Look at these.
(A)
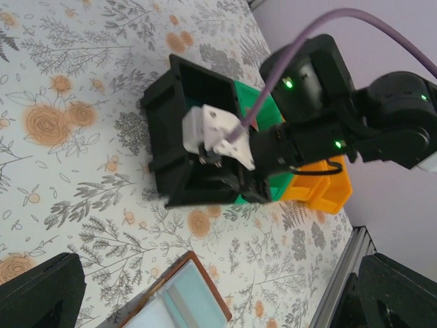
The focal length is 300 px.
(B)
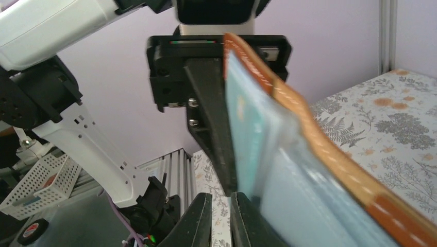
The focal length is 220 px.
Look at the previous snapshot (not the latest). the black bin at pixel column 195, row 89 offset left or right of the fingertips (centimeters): 4 to the left
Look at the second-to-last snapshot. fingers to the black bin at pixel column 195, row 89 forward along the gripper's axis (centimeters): 34
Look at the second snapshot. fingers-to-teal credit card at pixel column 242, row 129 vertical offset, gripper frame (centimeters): 3 up
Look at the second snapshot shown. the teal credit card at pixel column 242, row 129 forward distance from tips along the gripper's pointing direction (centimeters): 2
